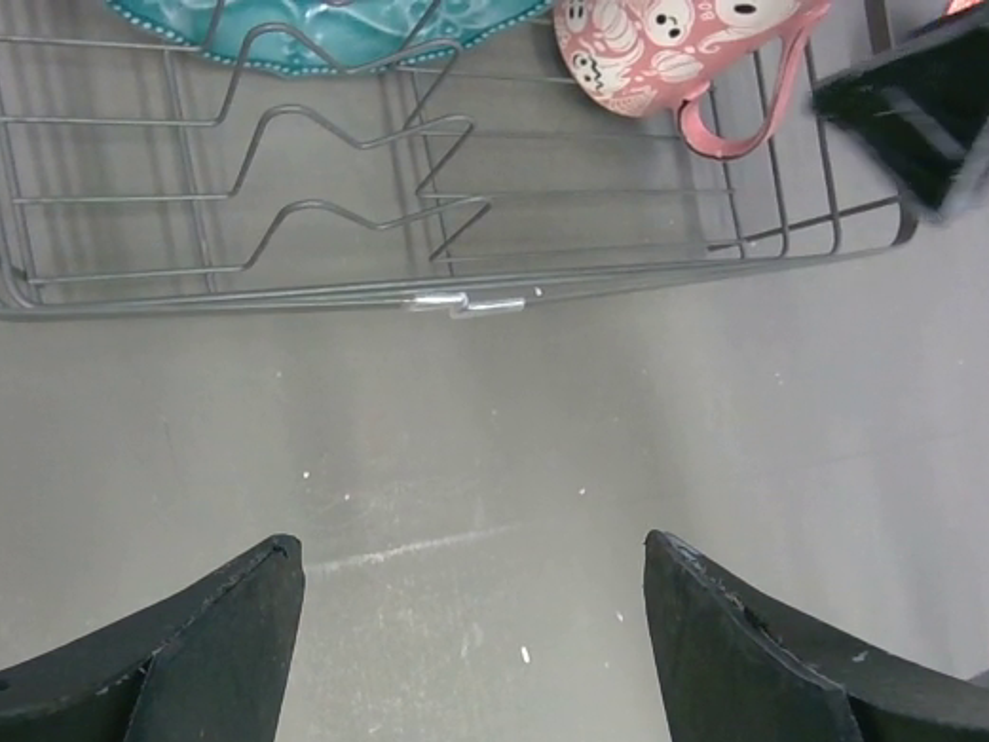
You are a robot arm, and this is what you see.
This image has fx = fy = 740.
Query: Should an alarm that triggers when the pink ghost-patterned cup is left of the gripper in the camera view stay silent?
Result: Yes.
Query: Suppose a hand presses on the camera-view left side of the pink ghost-patterned cup and shoves it sideways; will the pink ghost-patterned cup go away from the gripper or toward the gripper?
Result: Away from the gripper.
Query: Is the claim 'the dish rack @ 137,175 is not on the right side of the photo' correct?
Result: Yes.
